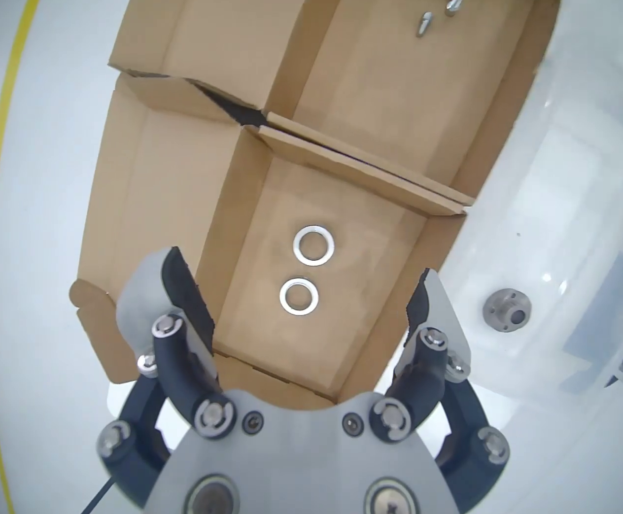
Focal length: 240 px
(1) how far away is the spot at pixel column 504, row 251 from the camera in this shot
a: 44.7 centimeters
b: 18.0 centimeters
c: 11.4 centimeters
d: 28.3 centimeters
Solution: d
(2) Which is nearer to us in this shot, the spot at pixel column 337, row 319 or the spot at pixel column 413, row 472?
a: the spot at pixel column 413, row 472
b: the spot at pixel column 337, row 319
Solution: a
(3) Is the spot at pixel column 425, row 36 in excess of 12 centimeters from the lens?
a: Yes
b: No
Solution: a
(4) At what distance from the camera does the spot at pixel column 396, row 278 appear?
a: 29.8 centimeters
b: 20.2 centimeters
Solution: a
